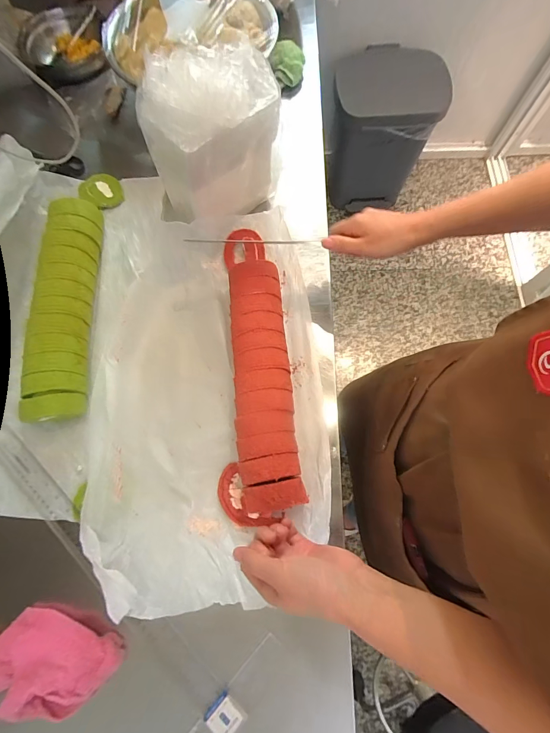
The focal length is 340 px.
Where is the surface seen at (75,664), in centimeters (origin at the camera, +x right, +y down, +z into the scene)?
(-24.0, 35.8, 40.7)

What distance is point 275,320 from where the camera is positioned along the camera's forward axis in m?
0.493

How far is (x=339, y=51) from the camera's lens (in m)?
1.150

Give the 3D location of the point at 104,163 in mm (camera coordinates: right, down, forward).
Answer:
(-350, -418, 696)

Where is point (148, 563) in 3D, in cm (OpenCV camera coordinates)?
(-16.6, 25.9, 44.6)

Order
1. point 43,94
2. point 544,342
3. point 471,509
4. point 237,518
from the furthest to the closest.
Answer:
point 43,94
point 237,518
point 471,509
point 544,342

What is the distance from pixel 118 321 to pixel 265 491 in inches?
13.11

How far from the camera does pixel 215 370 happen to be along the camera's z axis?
536mm

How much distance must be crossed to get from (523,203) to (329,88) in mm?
1139

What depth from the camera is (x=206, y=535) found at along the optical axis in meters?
0.452

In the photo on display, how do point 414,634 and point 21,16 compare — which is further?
point 21,16

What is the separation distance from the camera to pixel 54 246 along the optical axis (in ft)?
1.747

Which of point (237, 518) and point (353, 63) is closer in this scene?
point (237, 518)

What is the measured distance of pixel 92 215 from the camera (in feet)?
1.869

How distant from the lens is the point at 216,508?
47.7 centimetres

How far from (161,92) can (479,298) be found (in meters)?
1.467

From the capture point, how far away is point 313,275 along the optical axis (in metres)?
0.577

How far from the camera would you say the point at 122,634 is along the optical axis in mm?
440

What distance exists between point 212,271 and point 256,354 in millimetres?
199

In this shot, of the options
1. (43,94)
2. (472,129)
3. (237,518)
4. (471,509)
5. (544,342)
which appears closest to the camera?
(544,342)

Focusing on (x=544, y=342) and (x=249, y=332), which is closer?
(x=544, y=342)

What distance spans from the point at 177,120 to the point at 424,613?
57.3 centimetres

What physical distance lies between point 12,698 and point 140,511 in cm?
22.9
